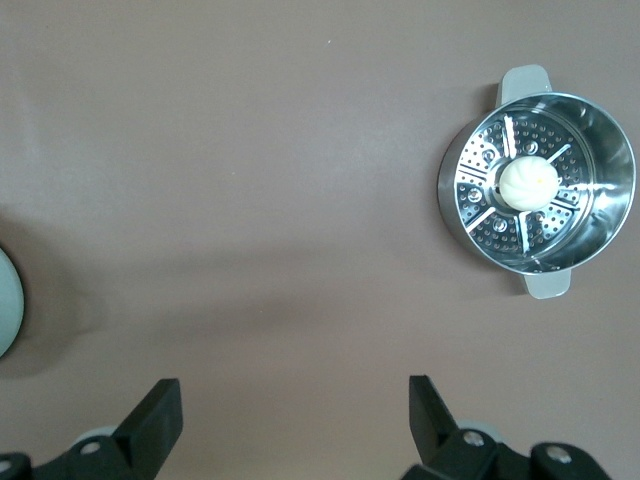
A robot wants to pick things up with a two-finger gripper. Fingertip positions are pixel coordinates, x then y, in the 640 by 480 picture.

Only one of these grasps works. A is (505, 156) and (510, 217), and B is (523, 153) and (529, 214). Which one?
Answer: B

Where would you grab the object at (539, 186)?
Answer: [[525, 152], [525, 215]]

